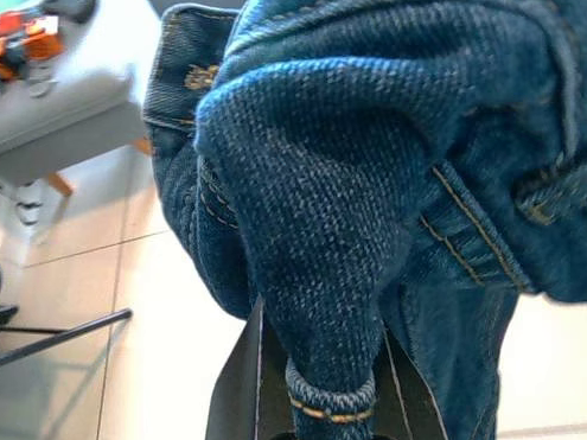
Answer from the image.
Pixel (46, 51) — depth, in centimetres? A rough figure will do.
approx. 105 centimetres
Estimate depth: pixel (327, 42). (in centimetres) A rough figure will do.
approx. 7 centimetres
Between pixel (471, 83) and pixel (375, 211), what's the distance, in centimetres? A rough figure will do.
approx. 2 centimetres
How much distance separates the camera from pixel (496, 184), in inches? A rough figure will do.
approx. 3 inches
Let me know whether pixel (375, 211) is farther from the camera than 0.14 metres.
no
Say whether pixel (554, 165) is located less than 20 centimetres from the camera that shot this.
yes
